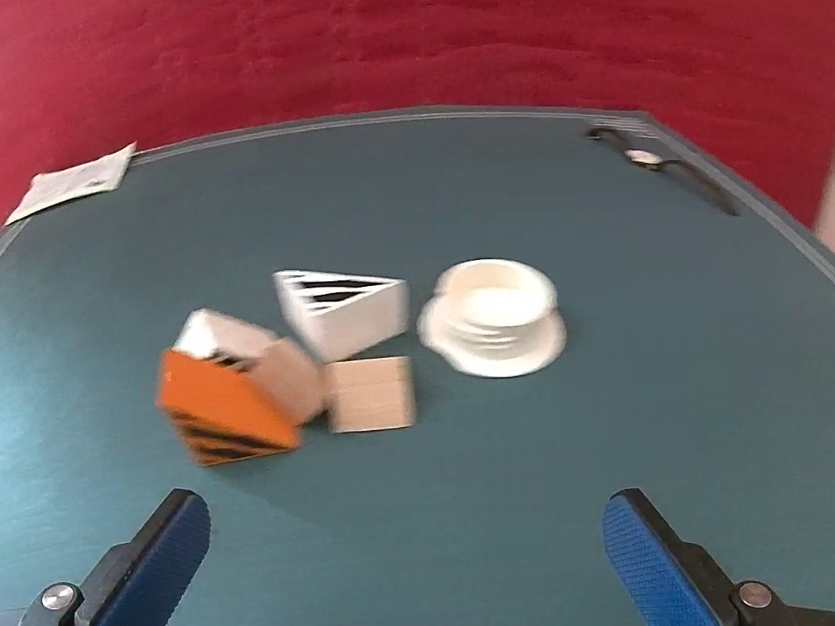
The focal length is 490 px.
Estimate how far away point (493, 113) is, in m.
0.487
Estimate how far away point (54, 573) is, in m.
0.137
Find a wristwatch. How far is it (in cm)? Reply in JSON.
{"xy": [658, 163], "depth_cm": 38.0}
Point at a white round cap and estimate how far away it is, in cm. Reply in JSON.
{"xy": [494, 316], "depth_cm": 20.6}
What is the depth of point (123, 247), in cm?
30.5
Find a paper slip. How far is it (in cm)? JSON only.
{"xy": [74, 182], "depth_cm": 39.9}
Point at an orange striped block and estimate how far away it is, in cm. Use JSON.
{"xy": [223, 406], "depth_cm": 16.8}
